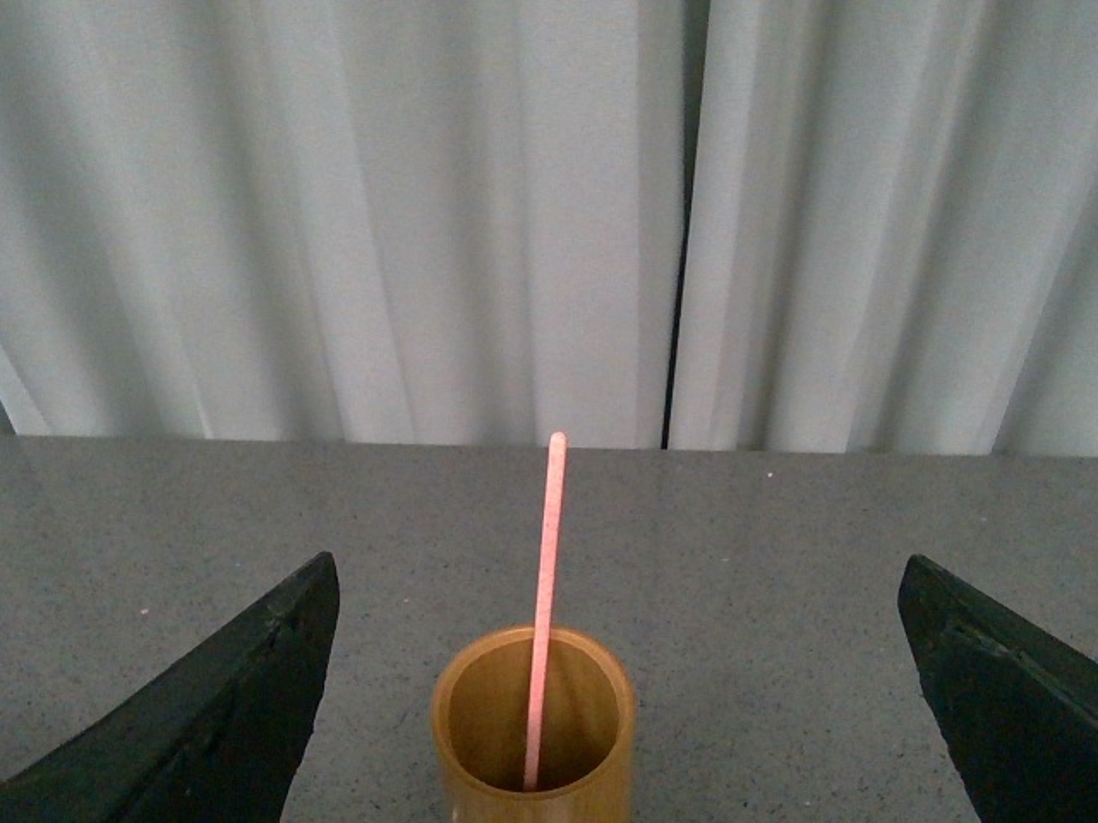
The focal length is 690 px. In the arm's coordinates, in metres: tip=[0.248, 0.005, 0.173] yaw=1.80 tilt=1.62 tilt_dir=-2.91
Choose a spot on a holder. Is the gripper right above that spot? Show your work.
Holder: at (592, 724)
Spot straight below the gripper: below the picture
Offset right in the picture ≈ 0.005 m
Offset up in the picture ≈ 0.124 m
Picture right, in the arm's axes = (cos(yaw), sin(yaw)) = (cos(1.80), sin(1.80)) = (-0.227, 0.974)
Picture up, in the arm's axes = (-sin(yaw), cos(yaw)) = (-0.974, -0.227)
Move = offset right × picture right + offset up × picture up = 0.005 × (-0.227, 0.974) + 0.124 × (-0.974, -0.227) = (-0.122, -0.023) m
Goal = tip + move = (0.248, 0.005) + (-0.122, -0.023) = (0.126, -0.018) m
Length of the move = √((-0.122)² + (-0.023)²) = 0.124 m
Lined up (within 0.02 m)? 0.124 ≥ 0.02, so no
